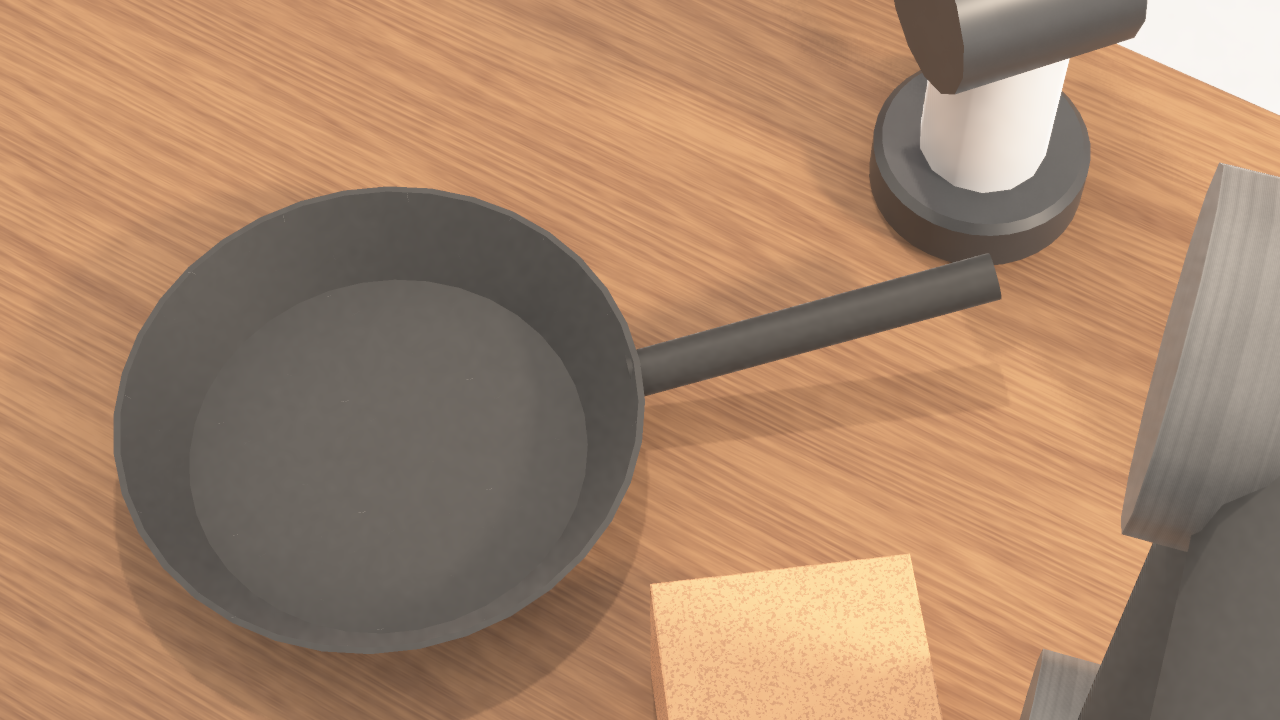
Input: How far away does point column 216, row 271 sit from the point where this was shot?
[1] 157 cm
[2] 223 cm
[3] 111 cm
Output: 3
Input: If I drew a straight line from the pan at column 415, row 412 to point column 832, row 190, how long would it be?
[1] 44 cm
[2] 24 cm
Output: 2
Input: What is the distance between point column 265, row 617 and point column 710, row 372, measured point to point?
[1] 23 cm
[2] 48 cm
Output: 1
